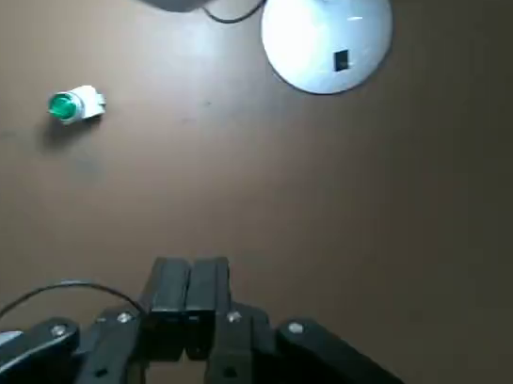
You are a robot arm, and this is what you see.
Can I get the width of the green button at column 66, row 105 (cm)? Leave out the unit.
3.0

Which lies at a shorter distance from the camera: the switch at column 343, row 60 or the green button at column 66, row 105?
green button

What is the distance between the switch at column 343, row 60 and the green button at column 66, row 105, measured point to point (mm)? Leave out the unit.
280

